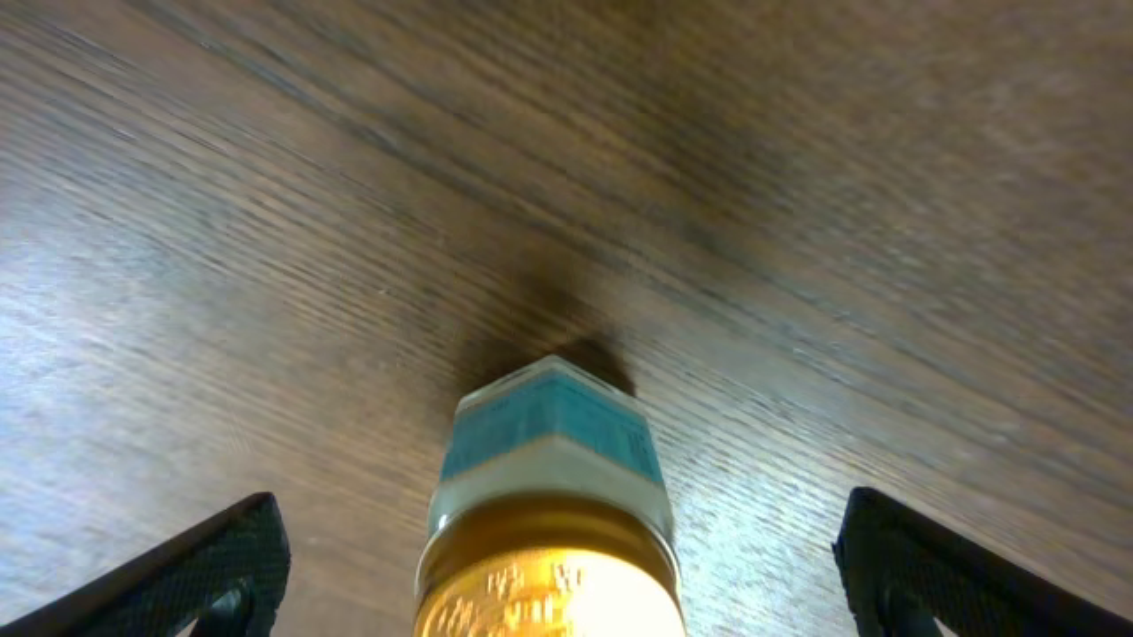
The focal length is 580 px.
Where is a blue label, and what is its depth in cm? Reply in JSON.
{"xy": [553, 406], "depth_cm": 9.8}
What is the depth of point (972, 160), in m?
0.105
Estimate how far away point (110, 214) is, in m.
0.105
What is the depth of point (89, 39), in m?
0.094
